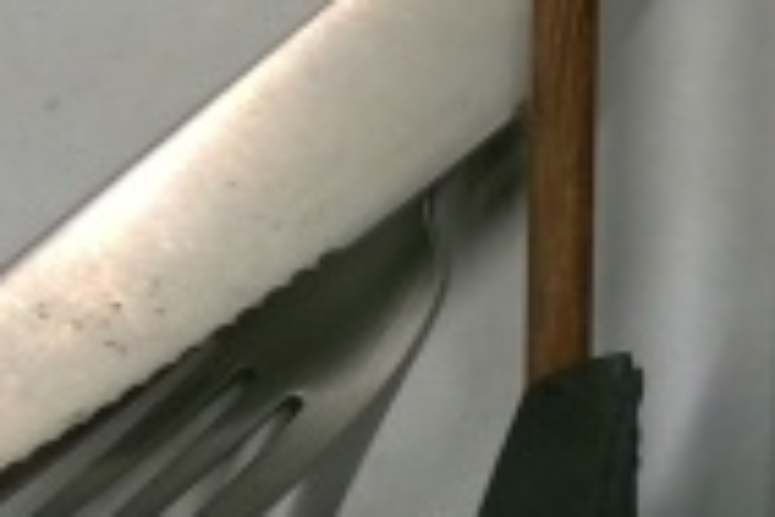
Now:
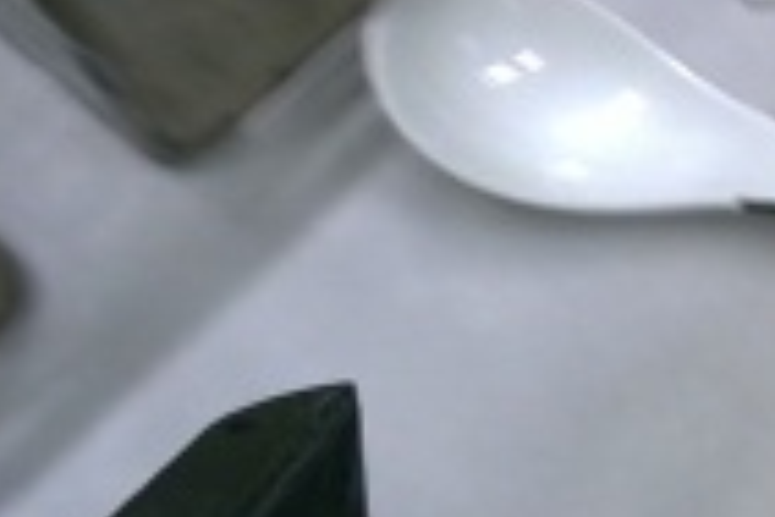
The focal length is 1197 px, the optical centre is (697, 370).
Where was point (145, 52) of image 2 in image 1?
out of view
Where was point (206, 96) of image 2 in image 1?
out of view
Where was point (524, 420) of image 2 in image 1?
out of view
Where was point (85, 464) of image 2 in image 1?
out of view
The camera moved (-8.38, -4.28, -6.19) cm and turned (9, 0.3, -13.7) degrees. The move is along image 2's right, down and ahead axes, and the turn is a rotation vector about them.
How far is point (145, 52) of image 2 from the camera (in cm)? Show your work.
In image 1: out of view, so can't triangulate
Depth ≈ 18.2 cm
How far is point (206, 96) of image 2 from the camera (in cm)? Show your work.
In image 1: out of view, so can't triangulate
Depth ≈ 19.9 cm
